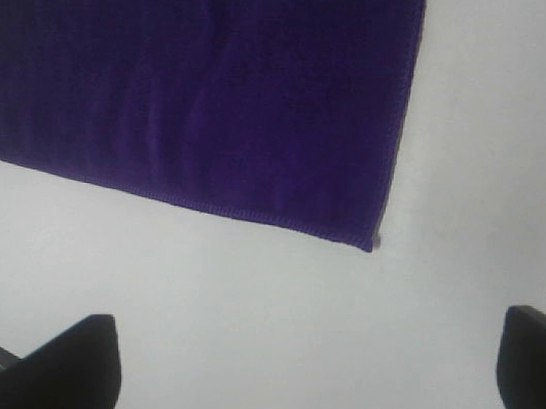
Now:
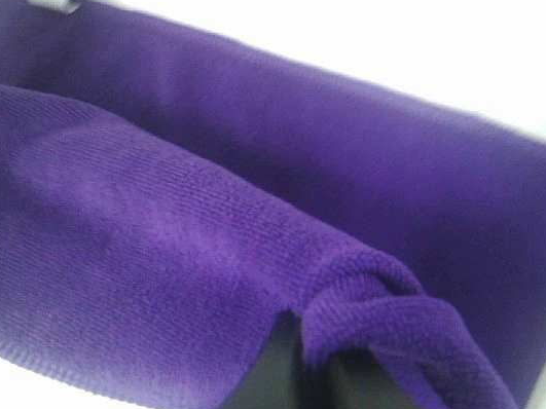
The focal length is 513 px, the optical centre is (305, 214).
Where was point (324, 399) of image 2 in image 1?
on the gripper
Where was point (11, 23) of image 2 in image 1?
out of view
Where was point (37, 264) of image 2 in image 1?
out of view
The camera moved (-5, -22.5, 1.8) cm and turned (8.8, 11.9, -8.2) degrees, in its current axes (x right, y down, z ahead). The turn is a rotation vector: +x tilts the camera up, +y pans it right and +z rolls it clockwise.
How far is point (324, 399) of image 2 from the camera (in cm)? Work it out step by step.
Same point in image 1: it moves with the camera, so can't triangulate
Estimated depth ≈ 9.0 cm
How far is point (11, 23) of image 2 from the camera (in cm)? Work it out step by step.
Same point in image 1: out of view, so can't triangulate
Estimated depth ≈ 27.4 cm
